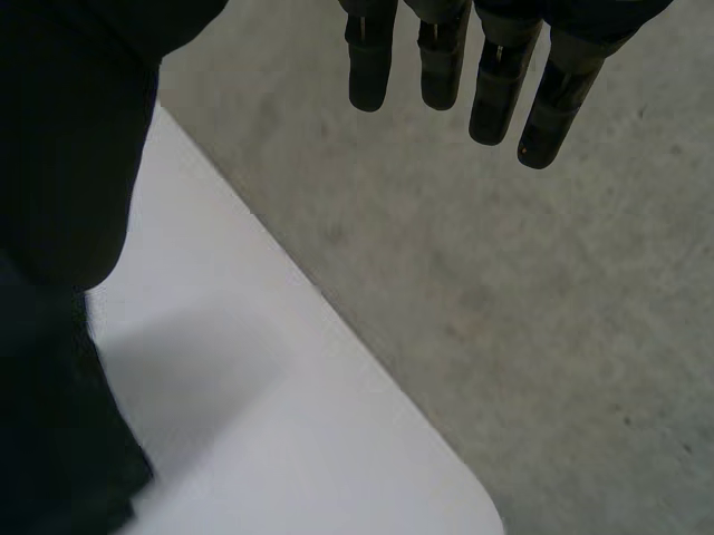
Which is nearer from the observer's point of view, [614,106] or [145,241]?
[145,241]

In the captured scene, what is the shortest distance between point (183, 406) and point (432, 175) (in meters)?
0.405

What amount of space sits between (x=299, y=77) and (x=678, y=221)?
49.9 centimetres

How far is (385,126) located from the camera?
1.858ft

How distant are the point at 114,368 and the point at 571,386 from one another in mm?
532

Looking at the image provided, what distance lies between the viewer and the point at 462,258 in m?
0.572

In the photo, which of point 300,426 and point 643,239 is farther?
point 643,239

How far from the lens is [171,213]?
1.443 feet

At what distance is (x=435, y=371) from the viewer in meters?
0.603

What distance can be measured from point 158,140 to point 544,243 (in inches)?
19.42

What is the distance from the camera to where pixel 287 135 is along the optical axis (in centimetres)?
59.6

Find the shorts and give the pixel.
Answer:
[45,447]

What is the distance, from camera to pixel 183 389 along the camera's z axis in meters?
0.299

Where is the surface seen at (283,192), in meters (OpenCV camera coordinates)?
(-0.096, -0.099, 0.610)

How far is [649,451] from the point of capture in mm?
558

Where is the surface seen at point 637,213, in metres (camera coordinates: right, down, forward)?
(0.339, -0.060, 0.519)

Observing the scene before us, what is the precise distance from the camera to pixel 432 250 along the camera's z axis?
57.9 centimetres
